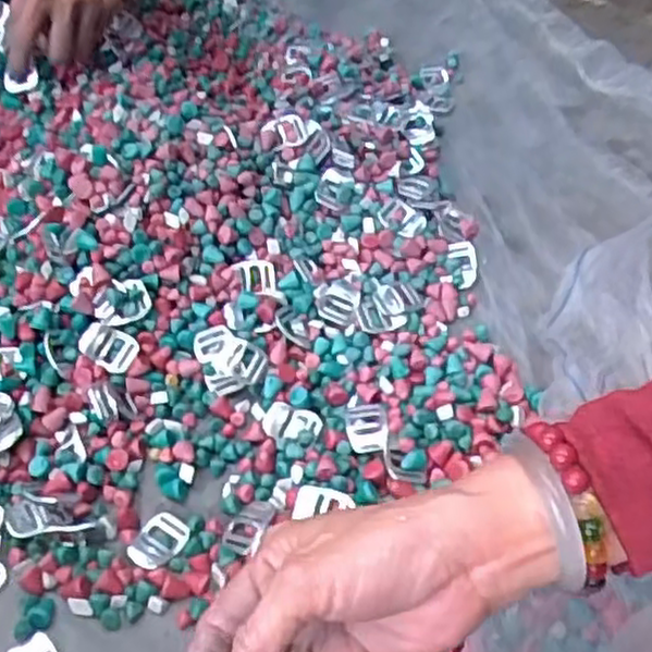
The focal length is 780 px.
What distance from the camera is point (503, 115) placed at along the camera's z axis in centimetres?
79.4

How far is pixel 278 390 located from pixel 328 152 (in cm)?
22.7

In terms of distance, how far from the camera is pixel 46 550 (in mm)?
485

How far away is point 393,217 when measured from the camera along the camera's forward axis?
2.110ft

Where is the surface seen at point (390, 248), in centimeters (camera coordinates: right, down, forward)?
(5.3, -6.4, 64.7)

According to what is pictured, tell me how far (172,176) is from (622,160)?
16.93 inches

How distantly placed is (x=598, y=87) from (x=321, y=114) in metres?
0.304

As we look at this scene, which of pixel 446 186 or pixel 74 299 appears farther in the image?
pixel 446 186

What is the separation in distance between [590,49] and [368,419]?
20.03 inches

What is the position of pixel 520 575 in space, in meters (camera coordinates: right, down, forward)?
(0.073, 0.094, 0.296)

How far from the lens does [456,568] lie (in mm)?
287

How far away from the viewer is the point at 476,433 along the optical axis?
0.530m

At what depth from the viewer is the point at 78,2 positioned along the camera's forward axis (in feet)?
2.063

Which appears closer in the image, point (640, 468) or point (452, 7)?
point (640, 468)

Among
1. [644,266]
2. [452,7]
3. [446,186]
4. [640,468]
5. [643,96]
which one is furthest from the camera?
[452,7]

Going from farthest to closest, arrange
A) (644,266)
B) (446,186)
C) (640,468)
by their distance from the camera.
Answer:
(446,186) → (644,266) → (640,468)

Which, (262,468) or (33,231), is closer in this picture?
(262,468)

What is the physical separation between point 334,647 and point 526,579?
0.263ft

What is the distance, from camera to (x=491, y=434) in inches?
20.79

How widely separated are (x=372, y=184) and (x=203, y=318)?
0.662 ft

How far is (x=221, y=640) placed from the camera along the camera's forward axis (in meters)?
0.306

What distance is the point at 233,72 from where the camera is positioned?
75.3 cm

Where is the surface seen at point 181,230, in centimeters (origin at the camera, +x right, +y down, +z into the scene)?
(-11.0, -7.3, 59.5)
